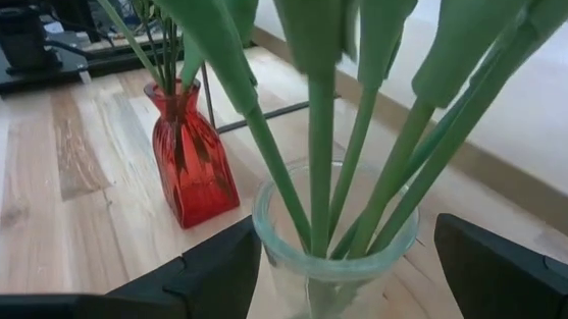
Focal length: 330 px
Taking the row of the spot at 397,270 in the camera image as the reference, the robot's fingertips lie above it.
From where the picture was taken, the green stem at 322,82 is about 67 mm away.
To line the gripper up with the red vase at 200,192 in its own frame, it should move 105 mm to the left and 54 mm down.
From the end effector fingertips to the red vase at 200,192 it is 188 mm.
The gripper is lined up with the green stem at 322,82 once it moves 9 mm to the left and 49 mm up.
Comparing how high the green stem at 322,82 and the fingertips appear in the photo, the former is higher.
